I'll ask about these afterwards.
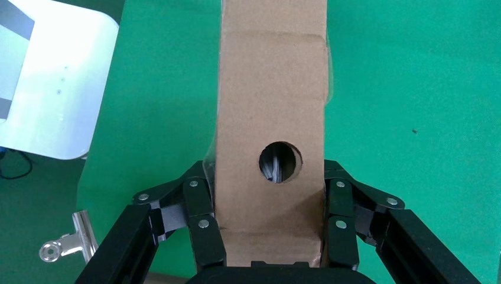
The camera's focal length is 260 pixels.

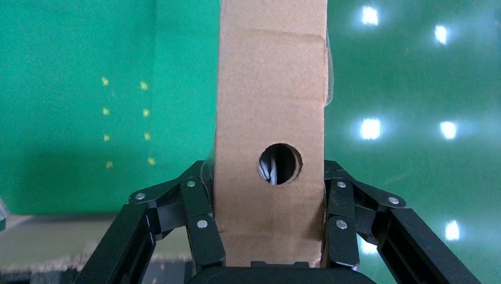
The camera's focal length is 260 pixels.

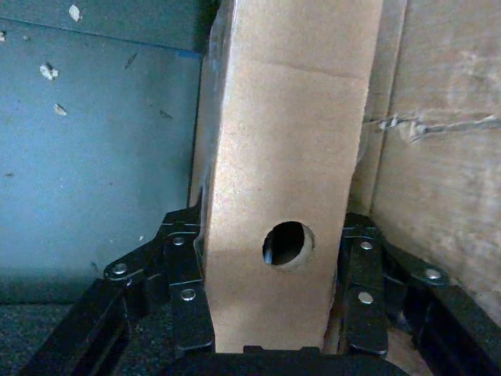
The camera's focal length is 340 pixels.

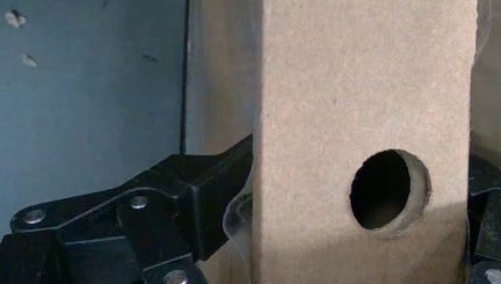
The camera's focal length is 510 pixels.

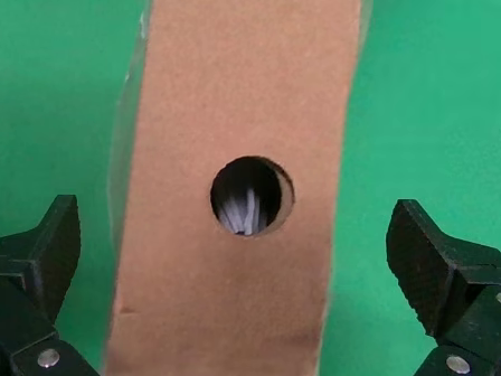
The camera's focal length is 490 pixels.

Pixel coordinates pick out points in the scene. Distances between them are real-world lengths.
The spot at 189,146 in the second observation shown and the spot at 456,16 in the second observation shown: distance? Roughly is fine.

approximately 79 centimetres

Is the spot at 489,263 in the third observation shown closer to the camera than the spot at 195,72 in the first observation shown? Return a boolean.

true

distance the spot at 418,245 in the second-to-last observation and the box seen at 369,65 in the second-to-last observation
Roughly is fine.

approximately 4 centimetres

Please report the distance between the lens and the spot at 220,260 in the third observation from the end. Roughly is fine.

approximately 11 centimetres

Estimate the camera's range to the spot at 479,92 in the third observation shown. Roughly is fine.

approximately 12 centimetres

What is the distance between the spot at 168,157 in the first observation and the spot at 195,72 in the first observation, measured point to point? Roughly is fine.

approximately 12 centimetres

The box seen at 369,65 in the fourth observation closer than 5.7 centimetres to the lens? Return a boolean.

false

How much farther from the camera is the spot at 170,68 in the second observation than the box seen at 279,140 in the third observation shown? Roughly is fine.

41 centimetres

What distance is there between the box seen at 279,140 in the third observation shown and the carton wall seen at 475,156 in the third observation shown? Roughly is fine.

approximately 7 centimetres

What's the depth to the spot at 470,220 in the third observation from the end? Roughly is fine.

approximately 11 centimetres

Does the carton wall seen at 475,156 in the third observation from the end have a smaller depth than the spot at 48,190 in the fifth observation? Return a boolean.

true

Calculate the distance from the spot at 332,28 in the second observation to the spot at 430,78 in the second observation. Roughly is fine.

approximately 30 centimetres

